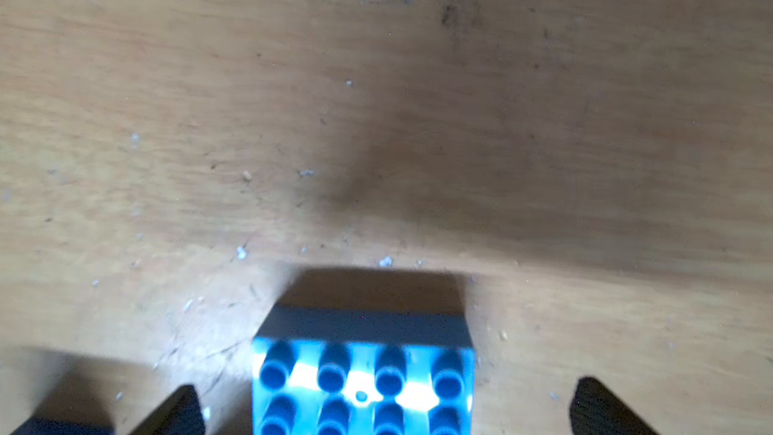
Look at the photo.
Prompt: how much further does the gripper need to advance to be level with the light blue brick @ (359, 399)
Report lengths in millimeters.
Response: approximately 14 mm

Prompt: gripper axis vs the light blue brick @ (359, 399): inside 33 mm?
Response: yes

